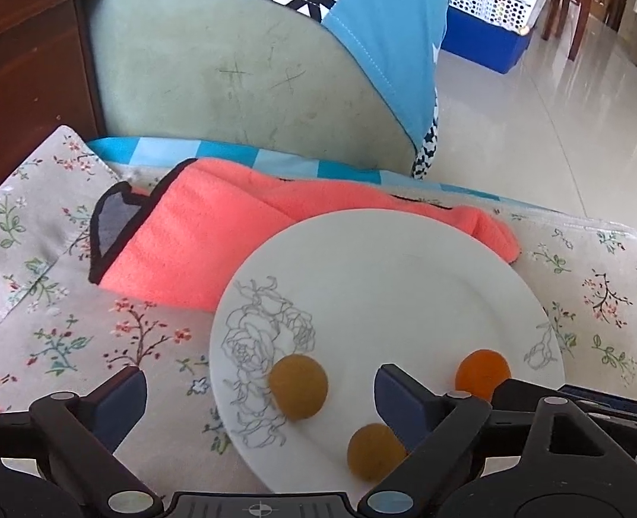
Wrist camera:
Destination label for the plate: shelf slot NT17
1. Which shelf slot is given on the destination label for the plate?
Slot NT17
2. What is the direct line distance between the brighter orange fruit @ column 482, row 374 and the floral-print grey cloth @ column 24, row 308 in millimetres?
approximately 279 mm
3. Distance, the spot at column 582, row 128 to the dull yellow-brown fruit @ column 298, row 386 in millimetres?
approximately 1567 mm
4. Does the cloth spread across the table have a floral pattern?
Yes, it is printed with small flowers and leafy sprigs.
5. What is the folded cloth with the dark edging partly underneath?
It is partly under the white plate.
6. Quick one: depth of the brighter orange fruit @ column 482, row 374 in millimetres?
approximately 213 mm
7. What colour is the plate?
White
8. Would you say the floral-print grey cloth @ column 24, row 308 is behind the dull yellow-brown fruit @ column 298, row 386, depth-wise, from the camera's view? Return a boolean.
true
